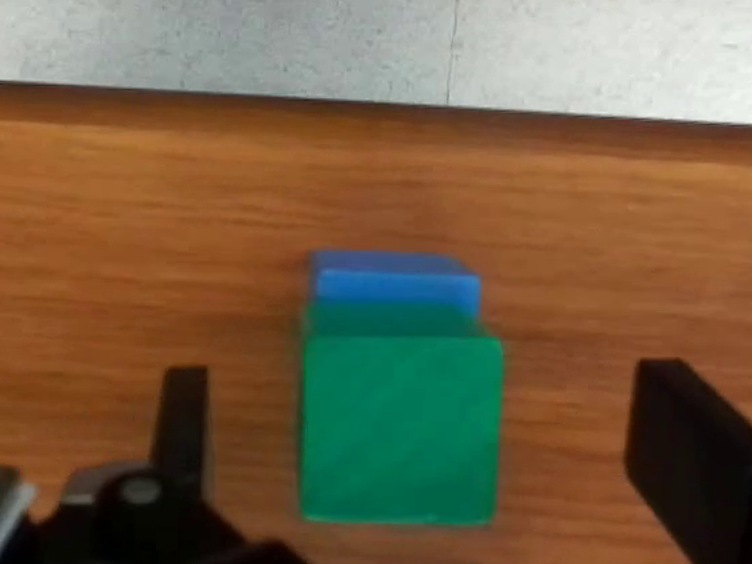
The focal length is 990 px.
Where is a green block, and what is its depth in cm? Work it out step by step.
Position in the image: (400, 427)
Edge pixels: (300, 410), (499, 417)
Apparent size = sqrt((499 - 300)^2 + (417 - 410)^2) = 199 px
Real size: about 2.9 cm
Depth = focal length * real size / apparent size = 990 * 2.9 / 199 = 14.4 cm
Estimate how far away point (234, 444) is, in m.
0.212
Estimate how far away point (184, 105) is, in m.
0.206
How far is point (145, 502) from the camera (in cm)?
11.5
